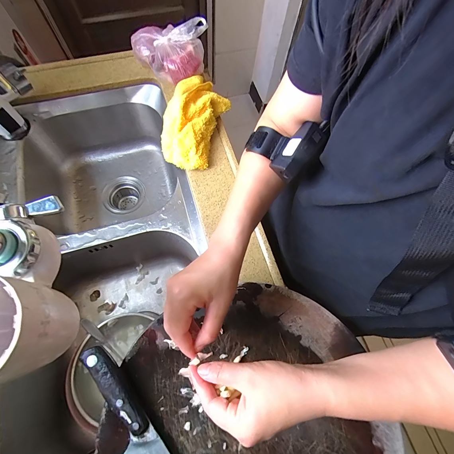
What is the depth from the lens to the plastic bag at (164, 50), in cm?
51.5
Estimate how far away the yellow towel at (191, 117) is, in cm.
47.9
